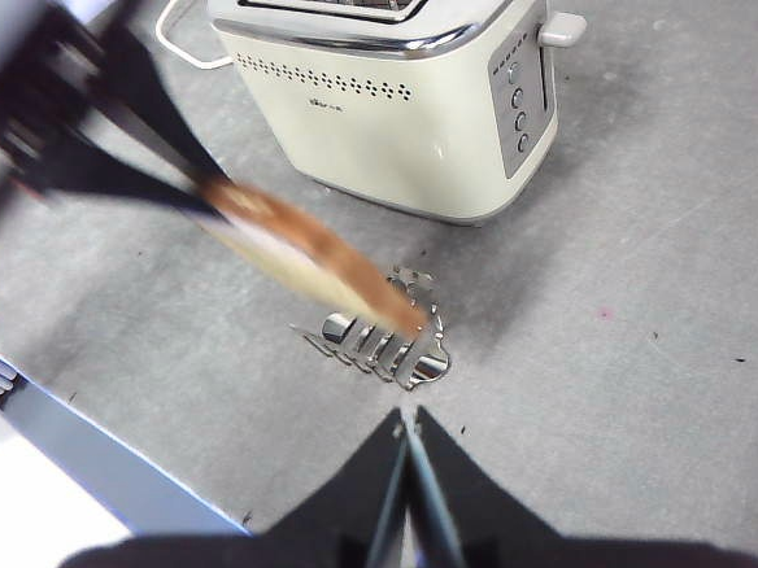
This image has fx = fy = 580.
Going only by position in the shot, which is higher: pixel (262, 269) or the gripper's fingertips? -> Pixel (262, 269)
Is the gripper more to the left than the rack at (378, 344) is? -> No
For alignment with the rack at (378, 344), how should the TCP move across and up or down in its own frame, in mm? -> left 24, down 119
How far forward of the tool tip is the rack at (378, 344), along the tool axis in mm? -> 312
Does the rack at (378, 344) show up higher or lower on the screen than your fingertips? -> Higher
